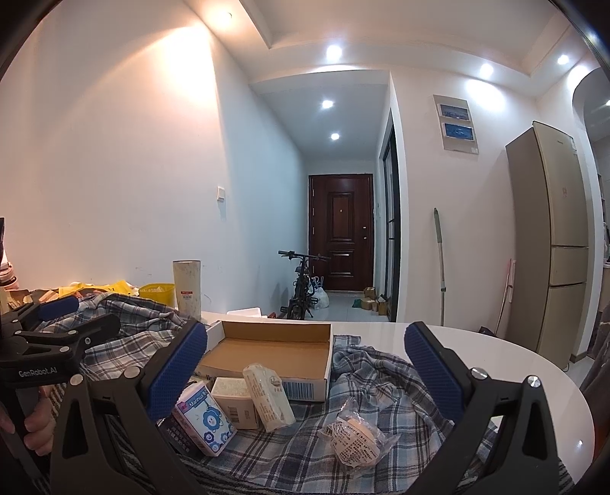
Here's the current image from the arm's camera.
distance camera to the cloth at pixel 305,453 (cm)	17
farther from camera (the point at 435,87 vs the point at 396,401)	point at 435,87
the point at 394,310 range from camera (cm)	255
the cloth at pixel 305,453 ↔ the point at 259,150 distance (cm)	230
measured depth of the point at 259,150 (cm)	208
distance camera to the point at 241,265 (cm)	185
the point at 241,265 distance from the point at 435,87 (cm)	220
